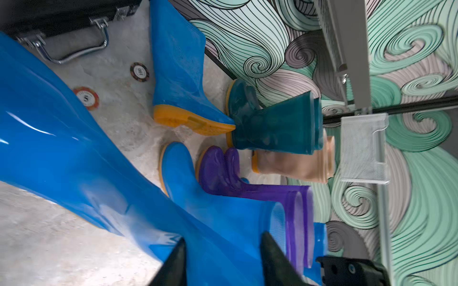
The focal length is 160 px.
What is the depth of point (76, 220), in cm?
27.6
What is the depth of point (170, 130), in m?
0.415
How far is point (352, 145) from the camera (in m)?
0.700
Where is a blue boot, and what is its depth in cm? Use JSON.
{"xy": [239, 217], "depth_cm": 25.5}
